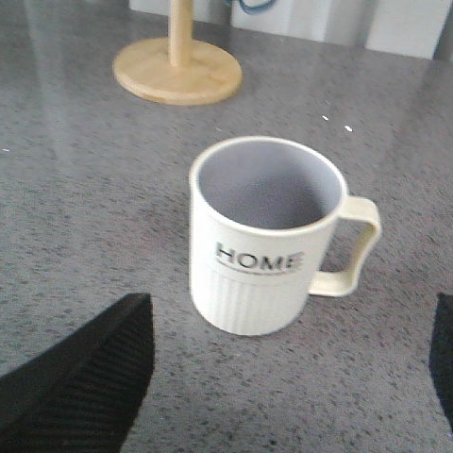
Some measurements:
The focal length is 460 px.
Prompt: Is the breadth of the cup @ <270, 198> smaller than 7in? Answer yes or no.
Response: yes

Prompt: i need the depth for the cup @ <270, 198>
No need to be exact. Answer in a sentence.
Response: The estimated depth of the cup @ <270, 198> from the camera is 30cm.

